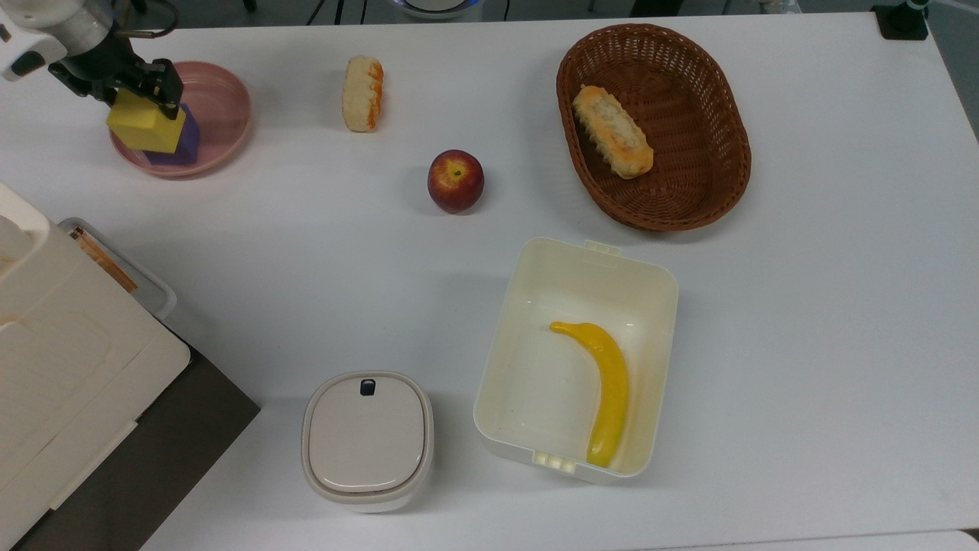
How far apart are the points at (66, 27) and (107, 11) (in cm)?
5.3
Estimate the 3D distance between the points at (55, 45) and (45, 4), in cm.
5.0
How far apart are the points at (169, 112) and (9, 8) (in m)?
0.23
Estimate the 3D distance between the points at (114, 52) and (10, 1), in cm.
11.7
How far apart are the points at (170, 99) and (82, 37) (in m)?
0.15
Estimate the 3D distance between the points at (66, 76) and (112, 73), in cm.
9.0
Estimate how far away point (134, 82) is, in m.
0.81
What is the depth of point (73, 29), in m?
0.68
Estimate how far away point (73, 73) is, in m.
0.75
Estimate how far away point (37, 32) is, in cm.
67.0
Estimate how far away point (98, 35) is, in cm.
70.7
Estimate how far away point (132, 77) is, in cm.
79.5
